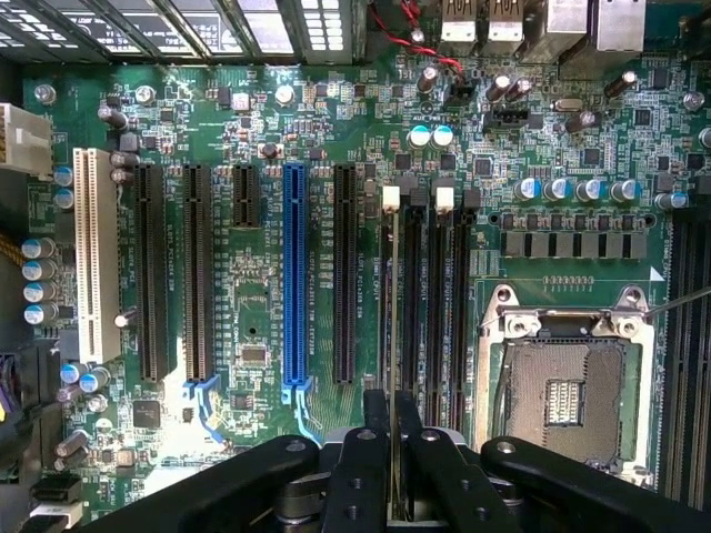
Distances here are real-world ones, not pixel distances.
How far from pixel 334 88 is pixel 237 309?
10.2 cm

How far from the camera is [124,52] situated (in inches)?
6.82

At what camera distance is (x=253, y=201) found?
178 mm

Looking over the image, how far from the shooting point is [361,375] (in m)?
0.189

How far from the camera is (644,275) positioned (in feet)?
0.608

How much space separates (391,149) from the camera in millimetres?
183

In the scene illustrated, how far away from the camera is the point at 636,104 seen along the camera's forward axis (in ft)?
0.594

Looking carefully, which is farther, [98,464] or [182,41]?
[98,464]

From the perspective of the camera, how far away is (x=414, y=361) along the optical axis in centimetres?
18.6

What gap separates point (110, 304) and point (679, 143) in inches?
9.71

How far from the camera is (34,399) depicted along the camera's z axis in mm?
173

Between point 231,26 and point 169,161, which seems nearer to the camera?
point 231,26

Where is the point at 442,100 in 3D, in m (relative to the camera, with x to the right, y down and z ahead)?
(0.037, -0.071, 0.181)

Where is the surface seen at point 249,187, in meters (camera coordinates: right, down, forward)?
(-0.043, -0.034, 0.177)

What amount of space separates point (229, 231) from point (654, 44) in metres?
0.192

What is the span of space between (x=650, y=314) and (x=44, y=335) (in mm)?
258

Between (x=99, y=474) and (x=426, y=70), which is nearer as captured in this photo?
(x=426, y=70)

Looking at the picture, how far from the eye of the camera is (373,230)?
7.29 inches

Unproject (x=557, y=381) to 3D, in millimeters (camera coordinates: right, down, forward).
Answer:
(87, 47, 187)

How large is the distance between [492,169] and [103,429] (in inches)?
7.95
